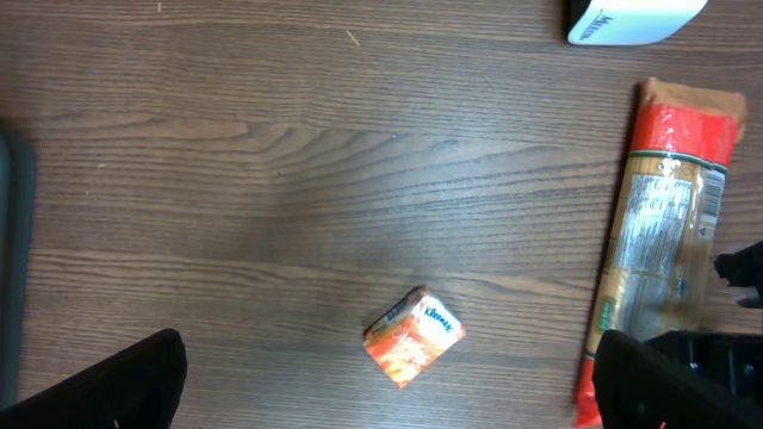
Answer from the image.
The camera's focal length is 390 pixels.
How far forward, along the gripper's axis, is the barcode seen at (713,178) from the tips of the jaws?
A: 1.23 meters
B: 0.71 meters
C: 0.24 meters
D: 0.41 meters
C: 0.24 meters
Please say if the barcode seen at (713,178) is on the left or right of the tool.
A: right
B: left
A: right
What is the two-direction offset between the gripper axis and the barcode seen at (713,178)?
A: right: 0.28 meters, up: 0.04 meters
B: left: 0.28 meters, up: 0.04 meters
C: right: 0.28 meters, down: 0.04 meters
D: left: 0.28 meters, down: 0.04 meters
C: right: 0.28 meters, down: 0.04 meters
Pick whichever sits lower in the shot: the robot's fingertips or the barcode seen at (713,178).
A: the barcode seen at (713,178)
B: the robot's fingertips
B: the robot's fingertips
